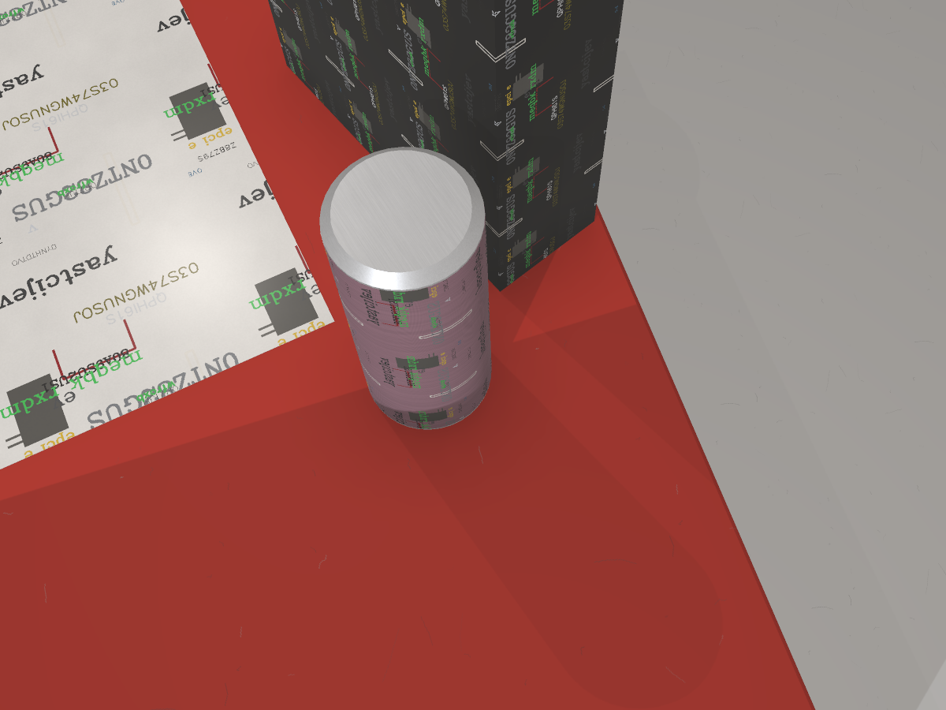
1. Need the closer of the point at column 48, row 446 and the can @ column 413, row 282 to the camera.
can @ column 413, row 282
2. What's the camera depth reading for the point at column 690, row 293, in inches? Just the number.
56.8
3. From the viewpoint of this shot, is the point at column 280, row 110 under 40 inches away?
Yes
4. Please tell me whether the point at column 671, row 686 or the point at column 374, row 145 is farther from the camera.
point at column 374, row 145
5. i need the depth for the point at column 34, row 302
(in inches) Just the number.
19.3
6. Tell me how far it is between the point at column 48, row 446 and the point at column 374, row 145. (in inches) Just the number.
7.6
